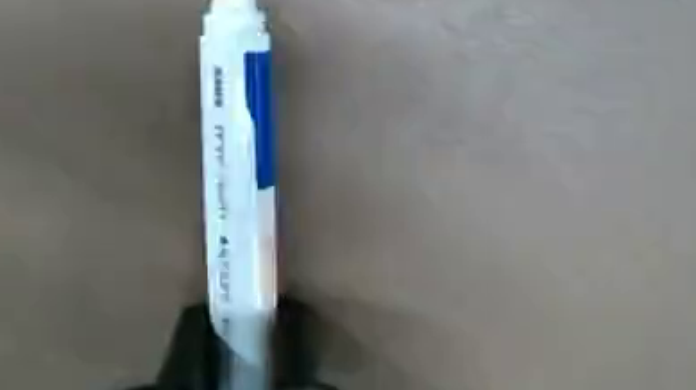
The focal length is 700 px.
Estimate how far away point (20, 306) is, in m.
0.155
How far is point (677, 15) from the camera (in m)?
0.149
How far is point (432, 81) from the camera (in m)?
0.151
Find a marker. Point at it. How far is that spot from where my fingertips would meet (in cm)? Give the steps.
Where the fingertips would meet: pixel (250, 338), depth ≈ 15.6 cm
Marker: pixel (237, 40), depth ≈ 13.4 cm
Ahead = object depth - fingertip depth = 13.4 - 15.6 = -2.2 cm
Right of the fingertips ≈ -0.1 cm
Down from the fingertips ≈ -6.5 cm
Straight-line distance = sqrt(ahead^2 + right^2 + down^2) = sqrt((-2.2)^2 + (-0.1)^2 + (-6.5)^2) = 6.9 cm
